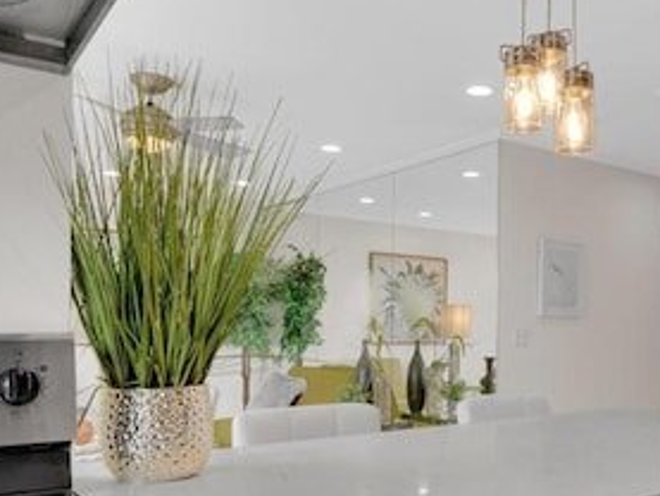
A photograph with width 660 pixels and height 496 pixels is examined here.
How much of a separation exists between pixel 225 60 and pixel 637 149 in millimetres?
2834

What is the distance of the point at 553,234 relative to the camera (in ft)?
16.8

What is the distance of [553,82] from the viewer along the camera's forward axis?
194 centimetres

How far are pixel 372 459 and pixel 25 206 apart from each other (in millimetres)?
792

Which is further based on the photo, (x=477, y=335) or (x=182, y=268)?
(x=477, y=335)

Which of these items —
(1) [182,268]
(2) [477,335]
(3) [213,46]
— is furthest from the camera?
(2) [477,335]

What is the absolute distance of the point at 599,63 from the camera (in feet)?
11.5

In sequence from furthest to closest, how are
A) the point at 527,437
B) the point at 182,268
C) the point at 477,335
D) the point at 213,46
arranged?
the point at 477,335 > the point at 213,46 > the point at 527,437 > the point at 182,268

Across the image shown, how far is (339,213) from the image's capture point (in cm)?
612

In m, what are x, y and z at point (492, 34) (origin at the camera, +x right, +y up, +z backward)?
(0.74, 0.94, -3.32)

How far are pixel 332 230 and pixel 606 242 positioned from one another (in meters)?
2.17

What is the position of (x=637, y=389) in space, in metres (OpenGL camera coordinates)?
(2.42, -1.11, -5.37)

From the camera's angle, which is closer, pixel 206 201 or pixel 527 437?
pixel 206 201

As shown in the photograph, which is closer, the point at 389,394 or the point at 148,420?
the point at 148,420

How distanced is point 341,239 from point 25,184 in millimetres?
4644

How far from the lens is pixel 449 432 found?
1.91 meters

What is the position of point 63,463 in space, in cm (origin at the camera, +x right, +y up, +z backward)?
(-41, -35, -126)

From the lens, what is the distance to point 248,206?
1.34m

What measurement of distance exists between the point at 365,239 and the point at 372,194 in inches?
14.9

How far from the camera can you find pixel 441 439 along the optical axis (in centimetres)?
179

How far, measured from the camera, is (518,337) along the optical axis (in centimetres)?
486

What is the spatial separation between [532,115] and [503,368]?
3.14 m

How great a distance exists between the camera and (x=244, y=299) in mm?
1376
